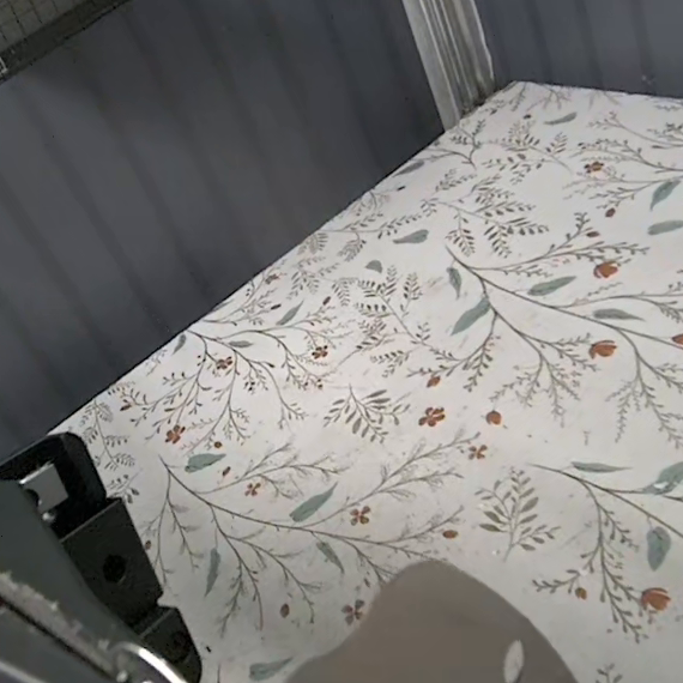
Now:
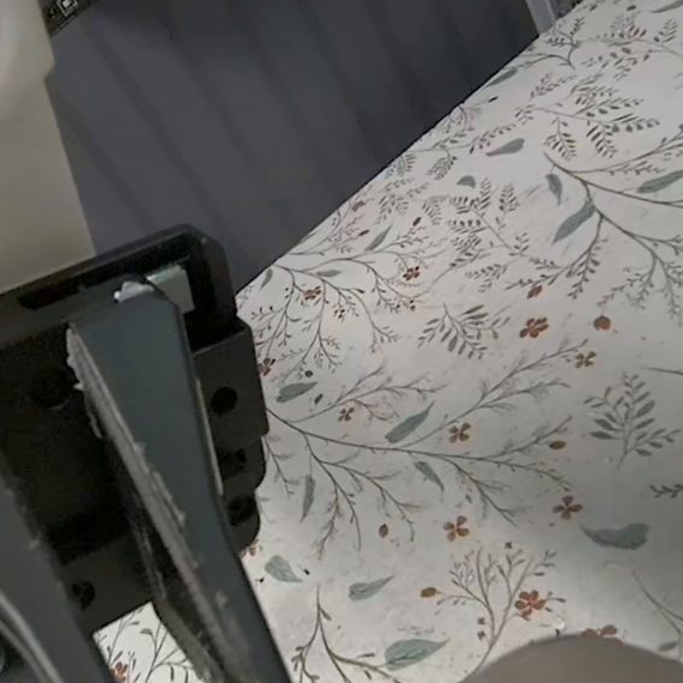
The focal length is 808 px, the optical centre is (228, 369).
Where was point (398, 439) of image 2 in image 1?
[302, 518]
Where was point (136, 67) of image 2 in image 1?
[59, 127]
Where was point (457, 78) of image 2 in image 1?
[368, 161]
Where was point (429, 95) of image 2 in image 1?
[342, 175]
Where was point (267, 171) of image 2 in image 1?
[185, 237]
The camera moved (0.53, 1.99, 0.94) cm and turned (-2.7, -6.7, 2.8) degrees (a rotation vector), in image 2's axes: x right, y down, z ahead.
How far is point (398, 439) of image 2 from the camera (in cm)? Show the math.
Same point in image 1: (302, 518)
Lens distortion: small, but non-square pixels can throw off triangulation
Estimated depth ≈ 48.0 cm
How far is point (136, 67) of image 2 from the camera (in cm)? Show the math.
Same point in image 1: (59, 127)
Lens distortion: small, but non-square pixels can throw off triangulation
Estimated depth ≈ 70.4 cm
